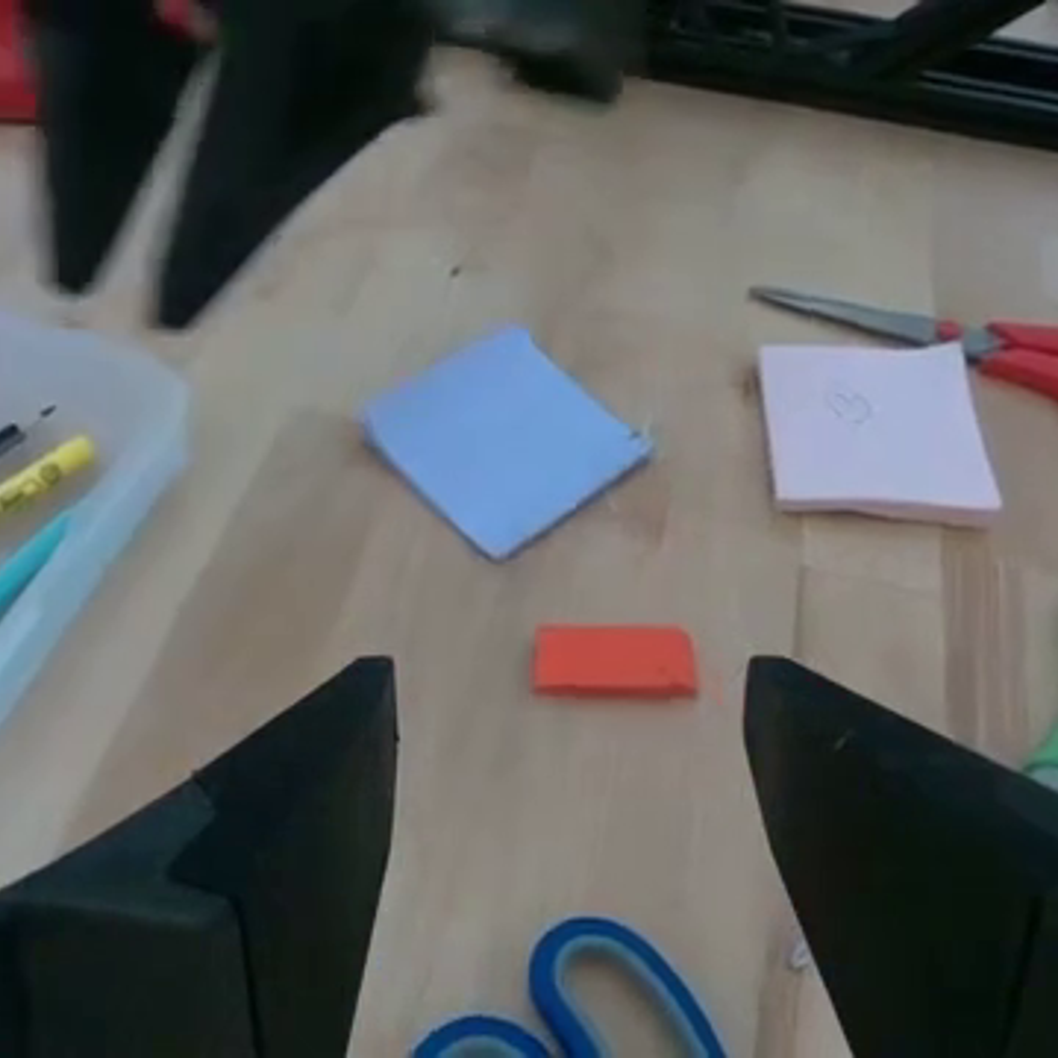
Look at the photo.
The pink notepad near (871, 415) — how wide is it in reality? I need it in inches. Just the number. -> 2.9
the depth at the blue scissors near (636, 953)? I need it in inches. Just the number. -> 9.2
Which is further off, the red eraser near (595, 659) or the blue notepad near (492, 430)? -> blue notepad
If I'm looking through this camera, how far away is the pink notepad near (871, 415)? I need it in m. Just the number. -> 0.343
